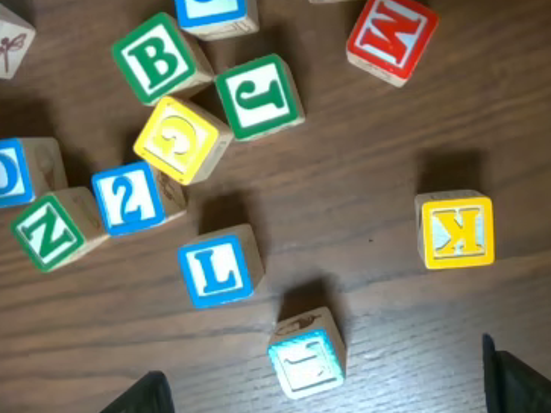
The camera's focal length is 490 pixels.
<question>depth from camera for the cube @ (257, 88)
I need it in inches.</question>
<answer>8.4 inches, roughly.</answer>
<question>Looking at the picture, what's the actual width of the cube @ (257, 88)? I need it in inches.</question>
<answer>The cube @ (257, 88): about 1.3 inches.</answer>
<question>Width across the yellow block @ (457, 219), please. I need it in inches.</question>
<answer>About 1.2 inches, judging by the image.</answer>
<question>Work out how far the cube @ (257, 88) is from the yellow block @ (457, 219). I need it in inches.</question>
<answer>They're about 4.1 inches apart.</answer>
<question>How far away does the yellow block @ (457, 219) sit from the point where this was shot? I need it in inches.</question>
<answer>8.4 inches or so.</answer>
